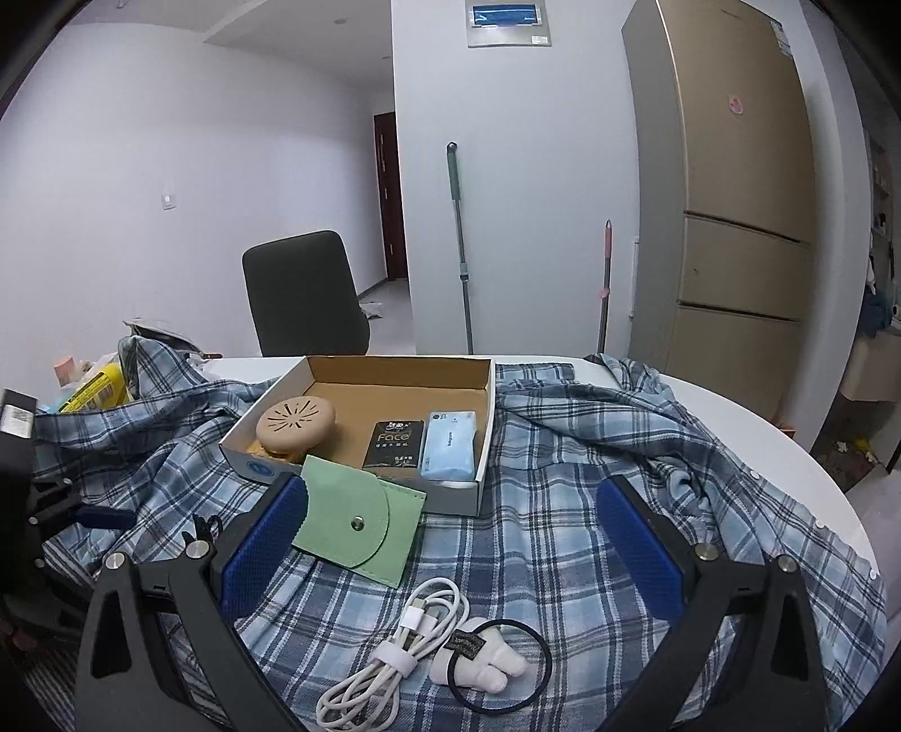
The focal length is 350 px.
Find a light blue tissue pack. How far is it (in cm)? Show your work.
Position in the image: (449, 458)
Opposite edges: (424, 445), (473, 447)
Span in the image = √((473 − 424)² + (447 − 445)²) = 49 px
True span ≈ 4.1 cm
Depth = focal length × true span ÷ span in the image = 350 × 4.1 ÷ 49 = 29.3 cm
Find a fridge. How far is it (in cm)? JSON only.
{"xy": [727, 235], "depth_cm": 63.9}
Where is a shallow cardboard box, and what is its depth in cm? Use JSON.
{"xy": [370, 389], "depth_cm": 41.1}
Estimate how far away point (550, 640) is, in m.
0.153
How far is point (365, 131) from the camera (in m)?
3.181
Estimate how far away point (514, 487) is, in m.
0.264
